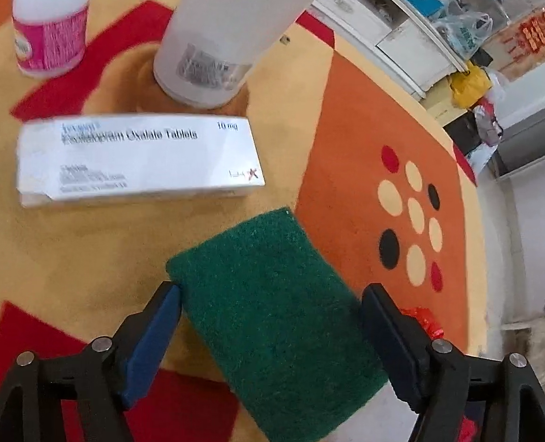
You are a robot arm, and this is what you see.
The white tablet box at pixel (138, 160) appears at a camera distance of 12.0 centimetres.
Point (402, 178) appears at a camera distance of 26.9 centimetres.
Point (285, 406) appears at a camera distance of 9.4 centimetres.
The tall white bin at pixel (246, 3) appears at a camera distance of 10.9 centimetres.
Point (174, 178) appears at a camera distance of 12.8 centimetres.
